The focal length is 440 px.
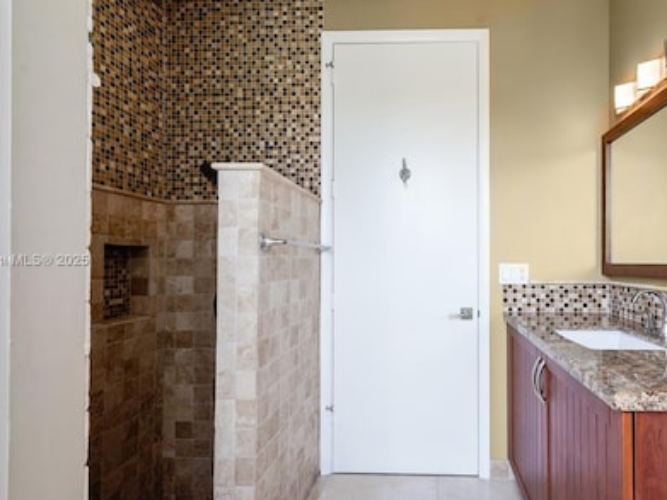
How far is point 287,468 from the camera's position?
6.52 feet

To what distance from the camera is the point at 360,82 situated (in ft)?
8.20

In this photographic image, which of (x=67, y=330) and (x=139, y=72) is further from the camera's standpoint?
(x=139, y=72)

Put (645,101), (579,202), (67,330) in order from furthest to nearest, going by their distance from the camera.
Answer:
(579,202) > (645,101) > (67,330)

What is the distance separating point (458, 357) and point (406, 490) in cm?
73

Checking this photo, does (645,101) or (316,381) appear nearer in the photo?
(645,101)

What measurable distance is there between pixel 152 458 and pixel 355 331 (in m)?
1.19

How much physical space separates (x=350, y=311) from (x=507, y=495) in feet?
4.10

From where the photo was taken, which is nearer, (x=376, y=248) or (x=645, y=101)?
(x=645, y=101)

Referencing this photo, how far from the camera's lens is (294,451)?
2078mm

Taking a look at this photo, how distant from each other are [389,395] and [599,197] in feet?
5.20

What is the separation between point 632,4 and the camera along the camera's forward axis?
194 centimetres

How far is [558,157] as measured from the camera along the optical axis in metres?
2.26

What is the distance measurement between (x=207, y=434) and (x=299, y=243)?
118 centimetres

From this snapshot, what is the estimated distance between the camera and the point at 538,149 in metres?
2.29

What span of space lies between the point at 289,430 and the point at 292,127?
158cm

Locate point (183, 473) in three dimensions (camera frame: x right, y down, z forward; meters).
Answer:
(-0.75, 1.17, 2.48)

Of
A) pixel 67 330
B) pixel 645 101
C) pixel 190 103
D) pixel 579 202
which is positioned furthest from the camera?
pixel 190 103

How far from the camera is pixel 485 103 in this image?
2.34 metres

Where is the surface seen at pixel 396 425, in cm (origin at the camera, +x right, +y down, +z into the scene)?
(36, 97, 239)

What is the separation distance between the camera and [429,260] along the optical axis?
2385mm

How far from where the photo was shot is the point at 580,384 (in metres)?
1.12

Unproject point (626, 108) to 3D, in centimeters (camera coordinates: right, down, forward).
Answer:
(142, -69, 193)
